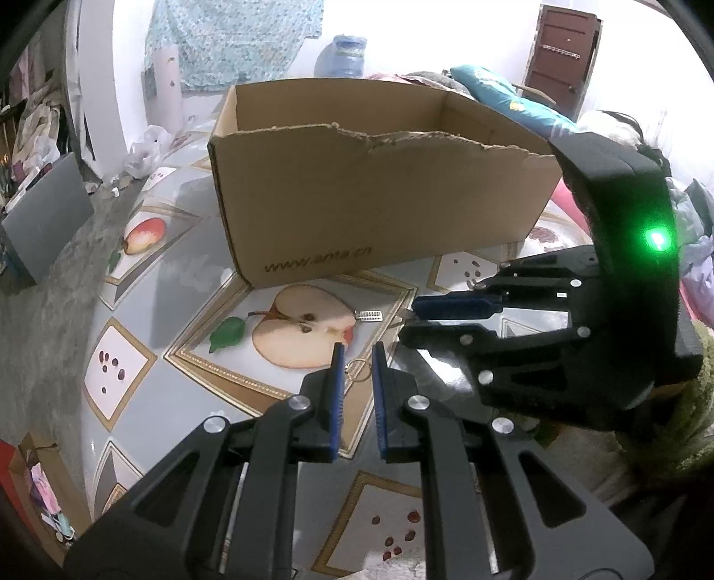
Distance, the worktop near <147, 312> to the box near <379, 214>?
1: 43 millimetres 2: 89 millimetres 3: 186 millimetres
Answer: 3
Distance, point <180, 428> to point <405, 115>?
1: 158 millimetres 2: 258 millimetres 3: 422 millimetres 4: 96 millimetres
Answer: 3
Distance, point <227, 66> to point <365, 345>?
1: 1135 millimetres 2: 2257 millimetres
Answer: 2
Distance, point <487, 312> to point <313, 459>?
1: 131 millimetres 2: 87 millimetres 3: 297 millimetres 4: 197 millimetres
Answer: 1
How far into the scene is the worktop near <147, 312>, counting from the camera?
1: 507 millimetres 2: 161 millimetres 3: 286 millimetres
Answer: 2
